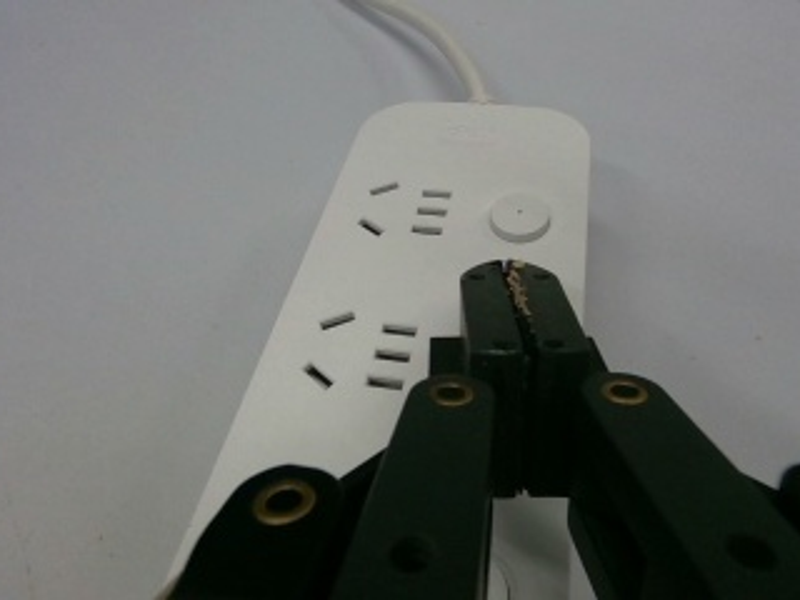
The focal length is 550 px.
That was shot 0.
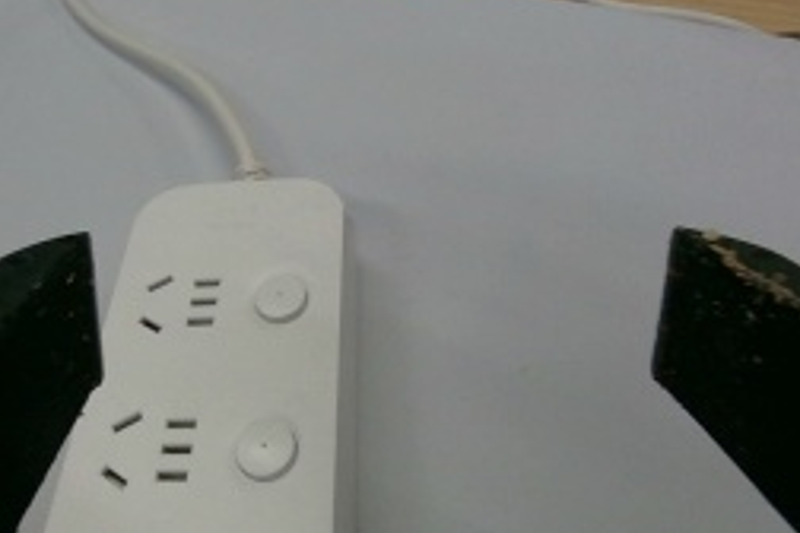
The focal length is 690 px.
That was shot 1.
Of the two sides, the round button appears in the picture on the left.
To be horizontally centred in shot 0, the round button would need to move left.
